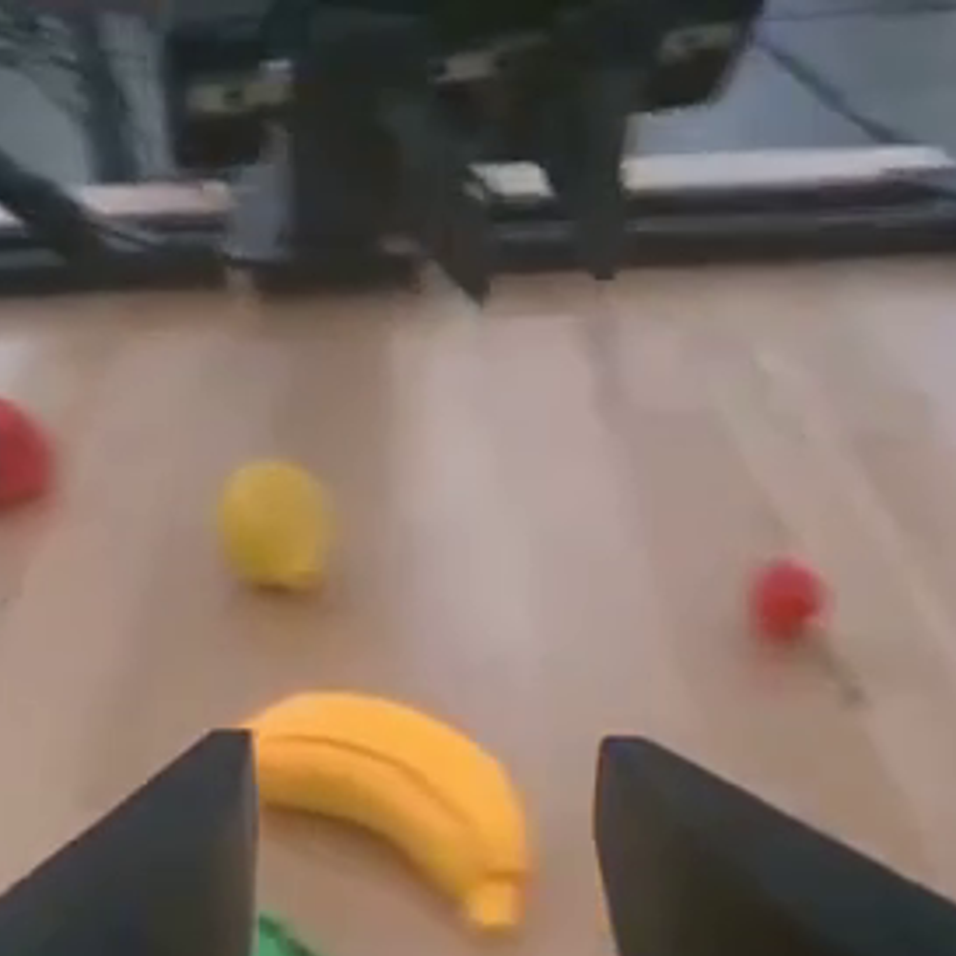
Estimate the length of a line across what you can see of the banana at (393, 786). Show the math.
True size ≈ 8.8 cm
Endpoints: (263, 709), (531, 868)
Apparent size = √((531 − 263)² + (868 − 709)²) = 312 px
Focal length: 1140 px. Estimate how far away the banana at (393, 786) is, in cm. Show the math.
Distance = focal length × true size ÷ apparent size = 1140 × 8.8 ÷ 312 = 32.2 cm
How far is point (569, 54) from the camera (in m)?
0.327
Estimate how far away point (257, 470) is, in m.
0.410
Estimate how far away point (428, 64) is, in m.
0.338
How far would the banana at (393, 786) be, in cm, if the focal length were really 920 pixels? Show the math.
Distance = focal length × true size ÷ apparent size = 920 × 8.8 ÷ 312 = 25.9 cm
